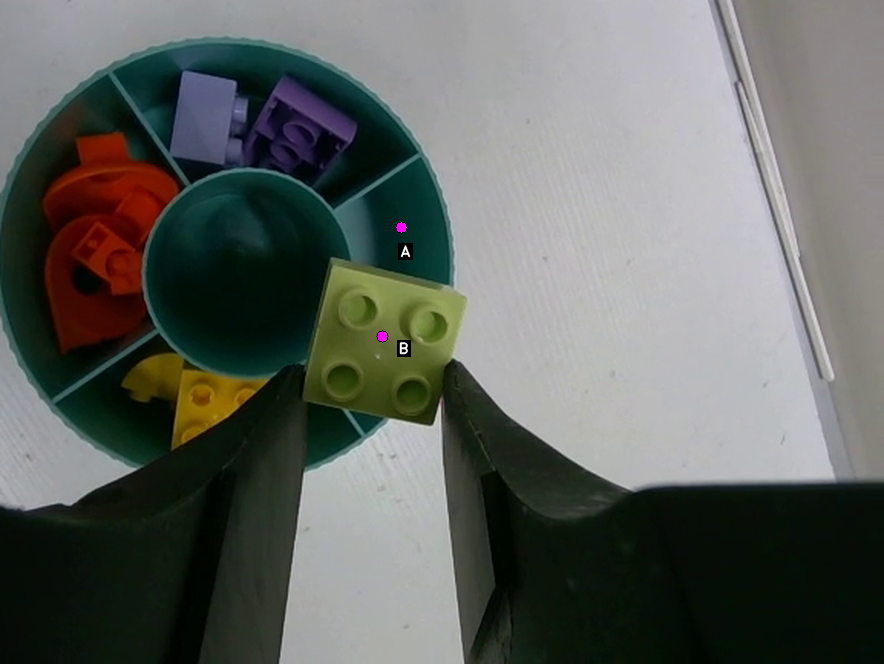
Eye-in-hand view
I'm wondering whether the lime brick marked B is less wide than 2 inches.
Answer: Yes
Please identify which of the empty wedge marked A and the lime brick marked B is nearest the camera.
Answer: The lime brick
